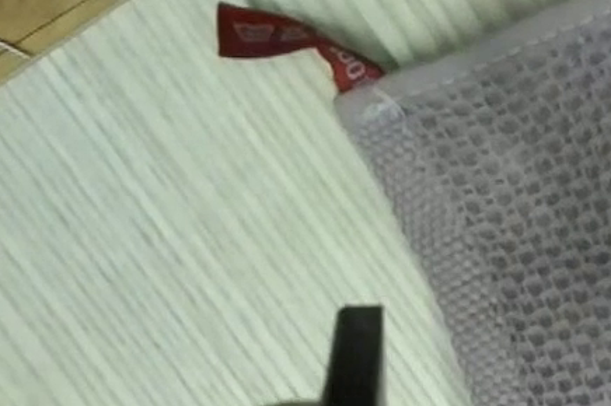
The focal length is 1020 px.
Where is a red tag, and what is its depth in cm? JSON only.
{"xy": [259, 37], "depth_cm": 24.6}
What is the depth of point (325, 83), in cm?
25.2
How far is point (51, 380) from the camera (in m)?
0.28
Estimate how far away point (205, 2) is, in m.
0.25
